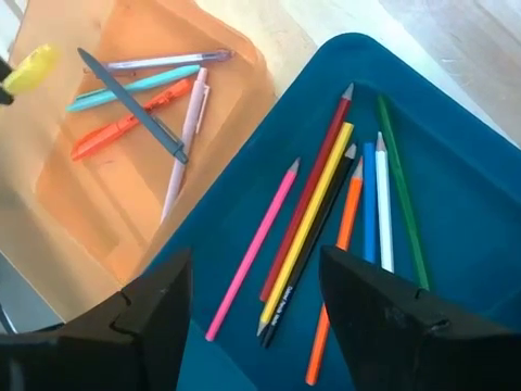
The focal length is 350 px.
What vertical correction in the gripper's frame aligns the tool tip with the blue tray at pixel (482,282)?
It's 0.072 metres down.

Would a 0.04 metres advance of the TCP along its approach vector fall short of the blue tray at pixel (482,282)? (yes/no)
yes

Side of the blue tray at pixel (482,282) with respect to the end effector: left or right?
Right, that's it.

